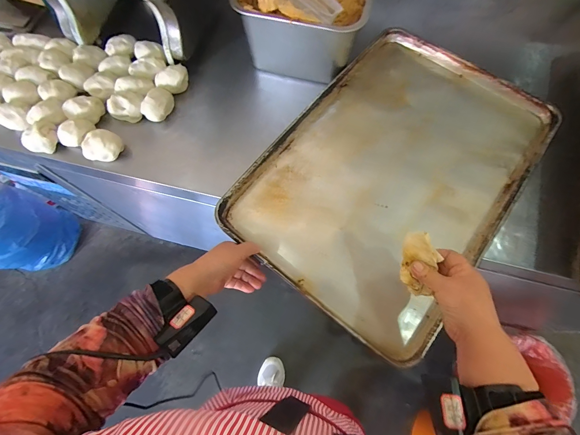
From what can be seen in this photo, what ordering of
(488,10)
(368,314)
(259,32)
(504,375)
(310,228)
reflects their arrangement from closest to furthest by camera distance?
(504,375) → (368,314) → (310,228) → (259,32) → (488,10)

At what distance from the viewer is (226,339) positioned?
3.886 feet

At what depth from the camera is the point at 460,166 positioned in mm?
560

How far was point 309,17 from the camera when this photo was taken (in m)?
0.507

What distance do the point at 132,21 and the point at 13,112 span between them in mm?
422

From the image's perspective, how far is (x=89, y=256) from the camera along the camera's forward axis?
133.4 cm

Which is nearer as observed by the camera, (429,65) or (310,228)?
(310,228)

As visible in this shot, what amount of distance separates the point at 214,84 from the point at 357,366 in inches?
44.11

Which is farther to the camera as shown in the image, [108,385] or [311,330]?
[311,330]

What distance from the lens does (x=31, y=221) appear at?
1.077 m

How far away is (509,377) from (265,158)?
0.457 m

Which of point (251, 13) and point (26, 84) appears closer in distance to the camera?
point (251, 13)

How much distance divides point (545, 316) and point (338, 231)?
37.66 inches

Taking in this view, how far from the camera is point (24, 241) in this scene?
42.03 inches

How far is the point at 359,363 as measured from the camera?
3.800 ft

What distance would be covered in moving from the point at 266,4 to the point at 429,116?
381 millimetres

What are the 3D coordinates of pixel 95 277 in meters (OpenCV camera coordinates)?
(-0.880, 0.273, 1.318)

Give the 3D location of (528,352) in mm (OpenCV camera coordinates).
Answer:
(789, 447, 961)

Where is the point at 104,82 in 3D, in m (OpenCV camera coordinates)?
(-0.405, -0.294, 0.634)

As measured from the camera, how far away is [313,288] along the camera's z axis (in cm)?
48.7

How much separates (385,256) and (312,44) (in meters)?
0.463

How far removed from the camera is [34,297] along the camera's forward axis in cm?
127.3

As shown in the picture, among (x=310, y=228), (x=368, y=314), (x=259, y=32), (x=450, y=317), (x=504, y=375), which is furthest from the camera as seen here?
(x=259, y=32)
